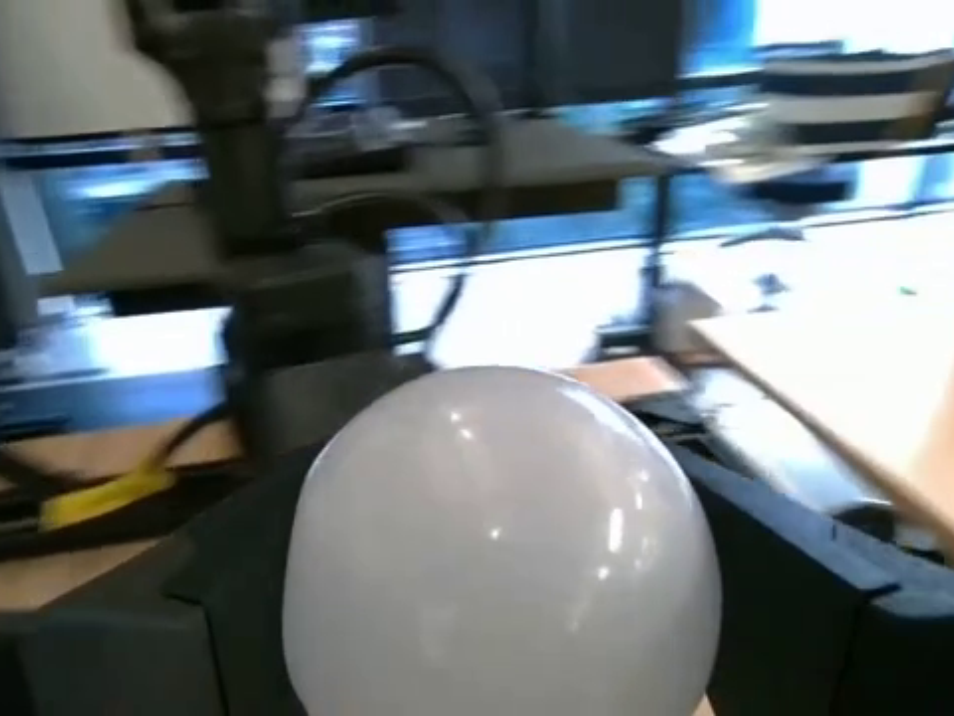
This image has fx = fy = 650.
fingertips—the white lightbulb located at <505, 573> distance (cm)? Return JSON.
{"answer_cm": 3.7}
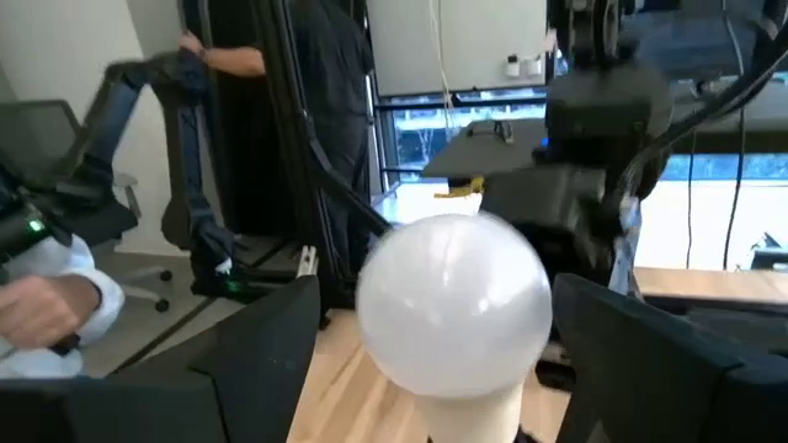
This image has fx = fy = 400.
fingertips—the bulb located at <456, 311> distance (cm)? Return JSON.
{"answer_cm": 0.8}
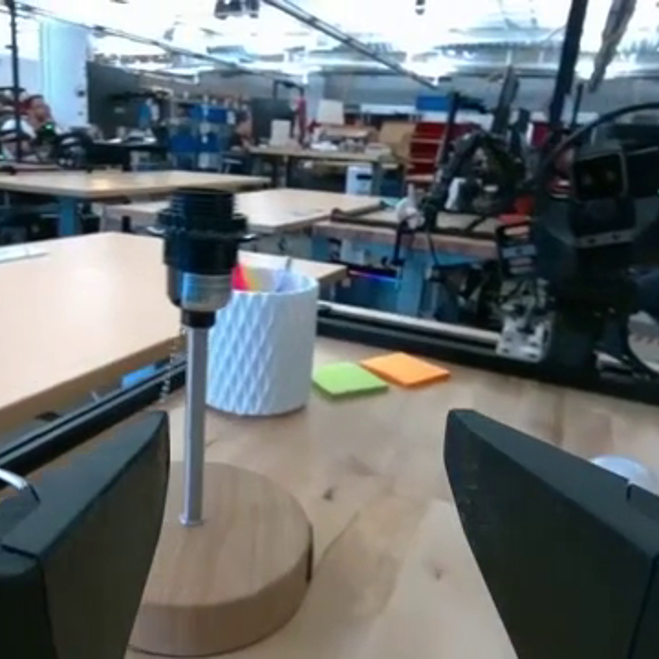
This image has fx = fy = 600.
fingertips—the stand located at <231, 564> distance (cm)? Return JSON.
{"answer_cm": 23.9}
